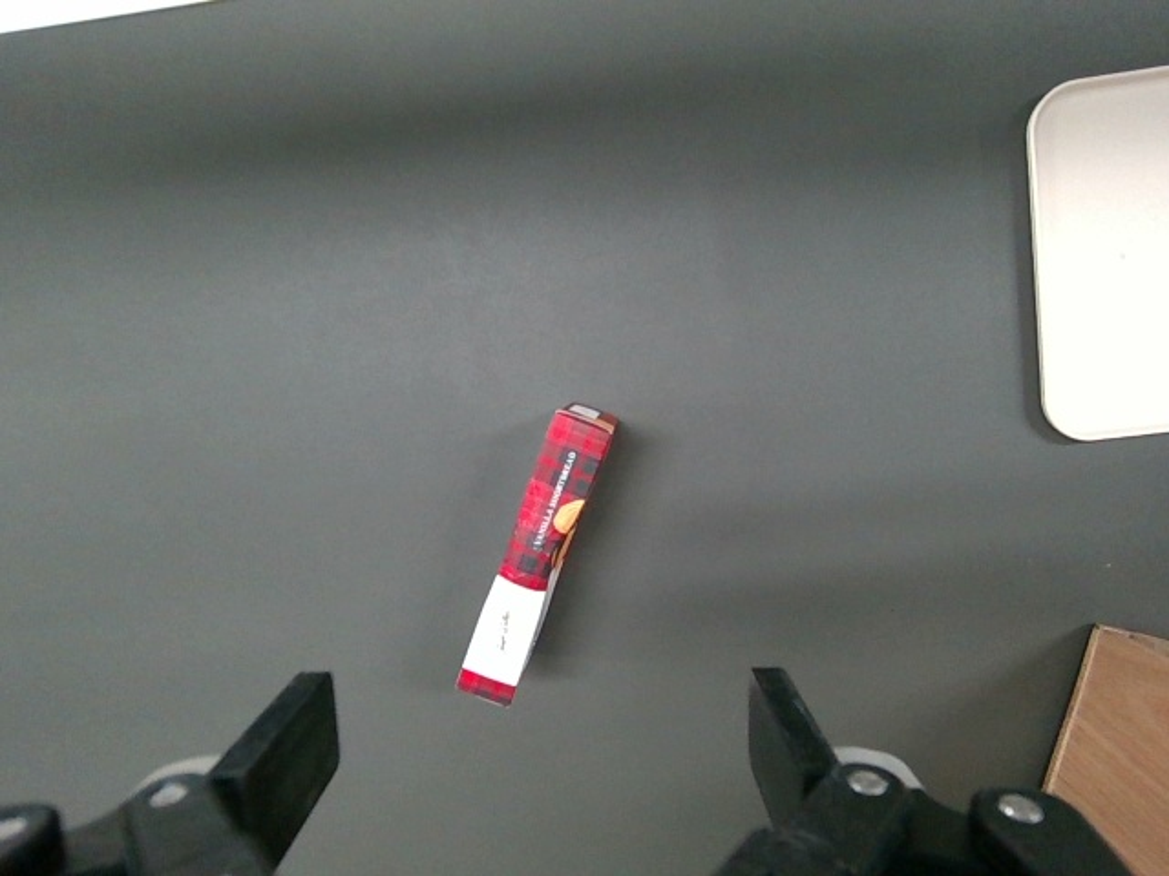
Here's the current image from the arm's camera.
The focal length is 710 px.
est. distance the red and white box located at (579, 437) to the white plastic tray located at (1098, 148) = 17.2 inches
